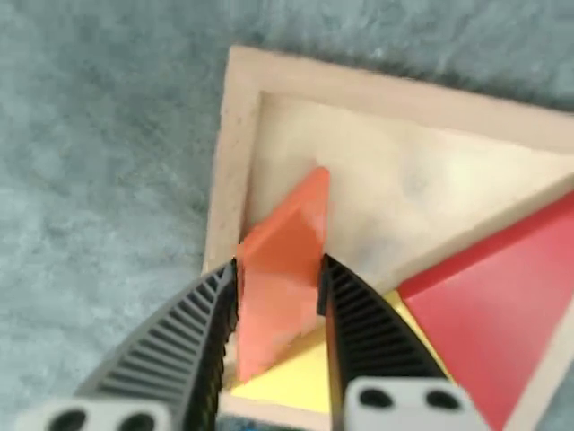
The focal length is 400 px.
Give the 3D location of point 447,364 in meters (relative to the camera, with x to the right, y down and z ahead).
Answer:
(0.054, 0.049, 0.136)

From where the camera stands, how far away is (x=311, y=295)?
13.0 cm

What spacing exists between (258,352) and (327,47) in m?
0.098

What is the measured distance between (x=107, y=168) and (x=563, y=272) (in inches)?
5.68

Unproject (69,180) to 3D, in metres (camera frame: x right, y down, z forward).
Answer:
(-0.070, -0.012, 0.131)

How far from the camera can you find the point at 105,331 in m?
0.152

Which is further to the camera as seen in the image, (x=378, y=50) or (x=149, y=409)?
(x=378, y=50)

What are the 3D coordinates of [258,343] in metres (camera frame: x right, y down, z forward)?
(-0.009, 0.042, 0.135)

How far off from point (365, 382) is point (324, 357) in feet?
0.214

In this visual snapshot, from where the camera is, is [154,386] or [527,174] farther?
[527,174]

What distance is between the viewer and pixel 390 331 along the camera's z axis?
0.094m

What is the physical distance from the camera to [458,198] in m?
0.121

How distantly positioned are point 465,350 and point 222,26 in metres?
0.125

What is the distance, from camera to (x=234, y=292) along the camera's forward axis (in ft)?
0.384

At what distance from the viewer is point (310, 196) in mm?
118

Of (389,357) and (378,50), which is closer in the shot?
(389,357)

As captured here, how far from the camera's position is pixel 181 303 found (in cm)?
10.3

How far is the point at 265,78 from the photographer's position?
0.105 meters

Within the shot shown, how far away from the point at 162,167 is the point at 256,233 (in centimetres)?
3.6

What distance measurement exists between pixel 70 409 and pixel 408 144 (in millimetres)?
101

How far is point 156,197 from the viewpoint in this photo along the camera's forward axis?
131mm
